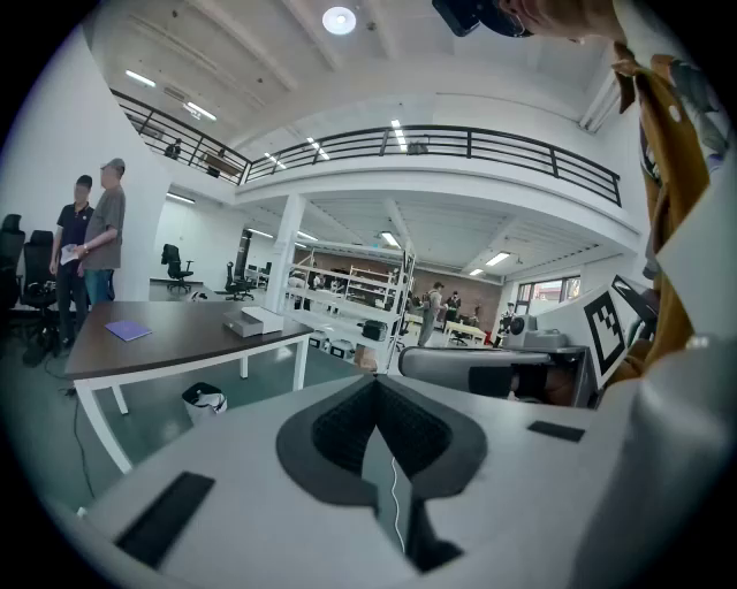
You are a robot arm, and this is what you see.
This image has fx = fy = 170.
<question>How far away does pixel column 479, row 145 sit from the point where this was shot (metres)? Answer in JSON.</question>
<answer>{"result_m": 1.850}</answer>
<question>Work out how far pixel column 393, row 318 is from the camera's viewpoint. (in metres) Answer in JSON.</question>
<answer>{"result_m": 2.116}</answer>
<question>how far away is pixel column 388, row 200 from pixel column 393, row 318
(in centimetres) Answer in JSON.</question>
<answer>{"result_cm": 190.4}</answer>
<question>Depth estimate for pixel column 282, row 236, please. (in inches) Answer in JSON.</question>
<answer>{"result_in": 106.5}</answer>
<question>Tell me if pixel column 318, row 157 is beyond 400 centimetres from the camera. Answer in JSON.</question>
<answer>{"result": false}</answer>
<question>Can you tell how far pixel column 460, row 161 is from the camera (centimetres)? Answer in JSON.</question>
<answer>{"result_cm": 169.0}</answer>
